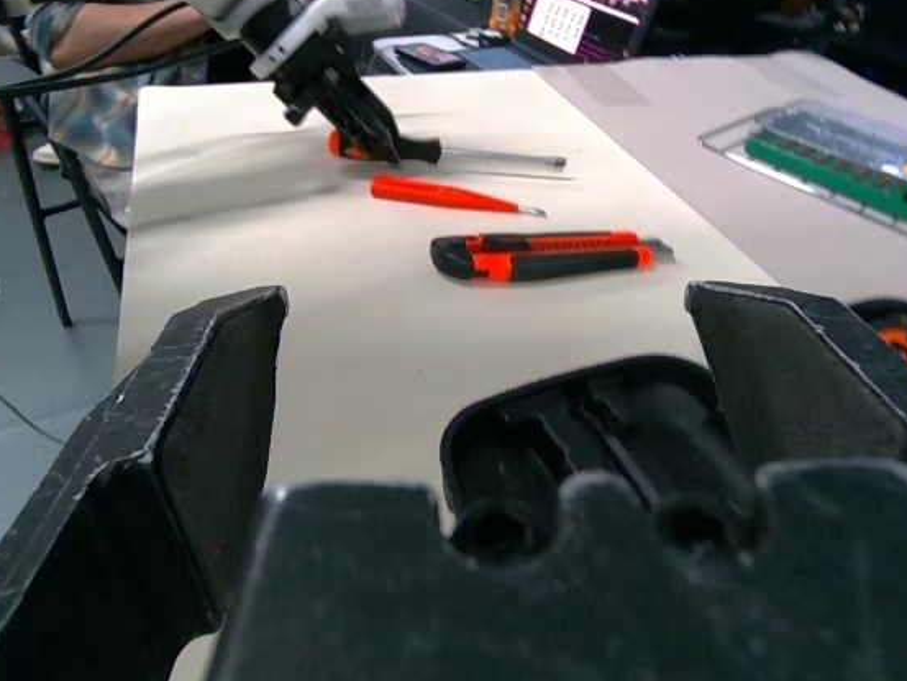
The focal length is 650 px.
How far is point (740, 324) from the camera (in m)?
0.087
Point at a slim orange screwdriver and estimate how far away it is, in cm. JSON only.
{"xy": [389, 187], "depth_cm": 44.4}
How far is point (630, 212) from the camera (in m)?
0.455
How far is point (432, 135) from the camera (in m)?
0.544
